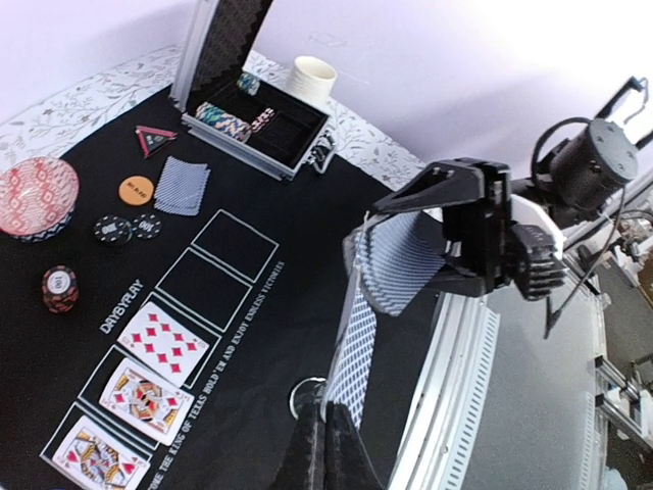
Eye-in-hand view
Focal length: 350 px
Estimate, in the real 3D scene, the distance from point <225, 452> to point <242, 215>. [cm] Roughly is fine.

The distance is about 31 centimetres.

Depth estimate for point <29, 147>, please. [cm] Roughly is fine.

That's 38 centimetres.

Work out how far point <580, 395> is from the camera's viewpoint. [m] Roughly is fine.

It's 0.56 metres away.

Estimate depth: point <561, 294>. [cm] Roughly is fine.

Roughly 72 centimetres.

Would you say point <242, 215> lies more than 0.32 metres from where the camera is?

yes

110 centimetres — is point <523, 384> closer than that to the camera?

yes

